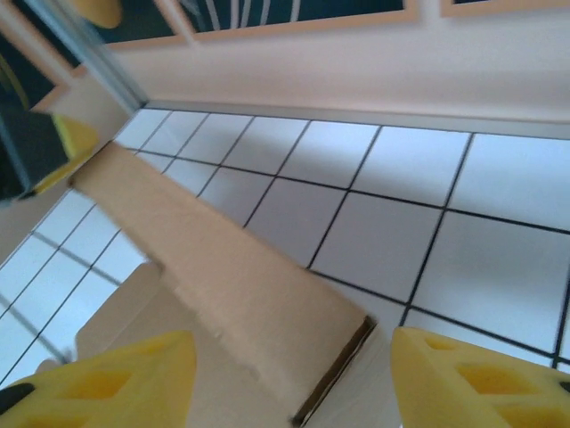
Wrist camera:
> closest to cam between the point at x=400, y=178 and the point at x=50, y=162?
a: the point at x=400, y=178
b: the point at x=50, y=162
b
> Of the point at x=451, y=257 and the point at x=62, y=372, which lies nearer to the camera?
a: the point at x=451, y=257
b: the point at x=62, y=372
b
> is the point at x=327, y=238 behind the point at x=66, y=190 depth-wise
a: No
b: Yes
a
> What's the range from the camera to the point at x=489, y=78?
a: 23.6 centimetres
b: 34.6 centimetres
b
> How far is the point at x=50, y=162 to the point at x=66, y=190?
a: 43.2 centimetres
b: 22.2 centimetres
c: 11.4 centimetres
a
